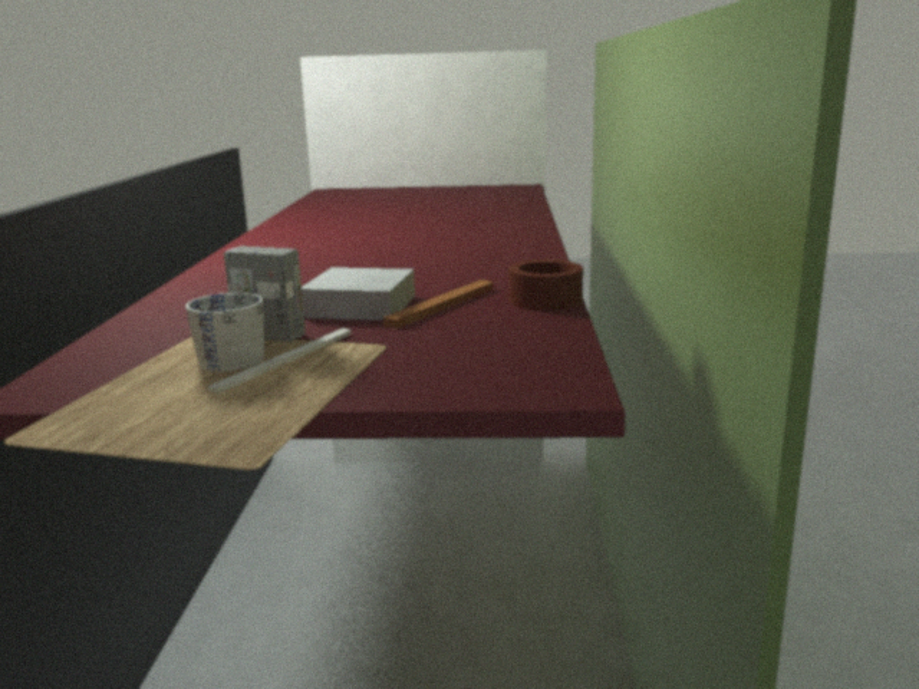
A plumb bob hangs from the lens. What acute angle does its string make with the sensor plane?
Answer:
~18 deg
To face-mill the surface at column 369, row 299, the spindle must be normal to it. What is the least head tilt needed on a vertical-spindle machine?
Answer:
~89 deg
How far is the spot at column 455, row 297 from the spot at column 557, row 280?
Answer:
~5.8 inches
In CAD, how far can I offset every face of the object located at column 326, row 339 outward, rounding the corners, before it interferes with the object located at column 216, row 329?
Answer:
~0.6 inches
